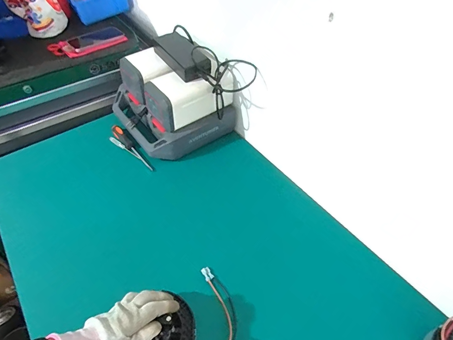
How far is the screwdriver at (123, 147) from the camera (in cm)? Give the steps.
Opposite edges: (108, 138), (141, 157)
Real span parallel to the image plane: about 10.1 cm
Span in the image = sqrt((141 - 108)^2 + (157 - 138)^2) = 38 px
Focal length: about 310 px
Depth = focal length * real span / span in the image = 310 * 10.1 / 38 = 82.4 cm
